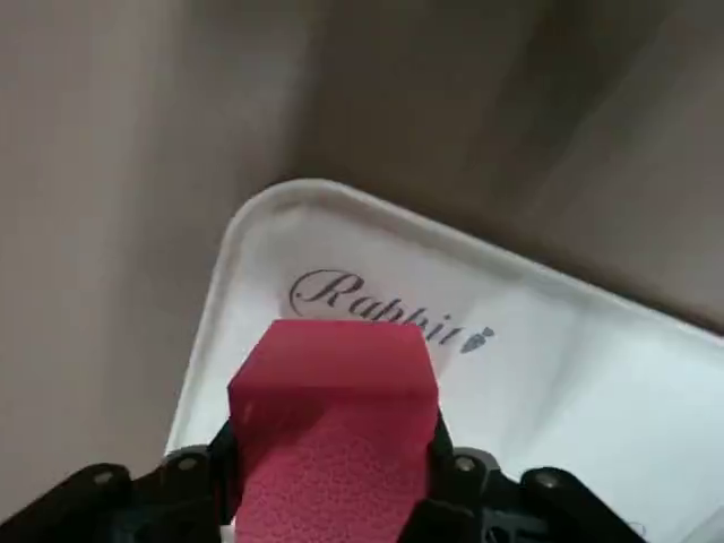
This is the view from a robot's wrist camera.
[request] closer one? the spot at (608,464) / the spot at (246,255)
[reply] The spot at (246,255).
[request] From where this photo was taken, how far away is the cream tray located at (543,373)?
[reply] 0.198 meters.
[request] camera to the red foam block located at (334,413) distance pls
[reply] 0.127 meters.
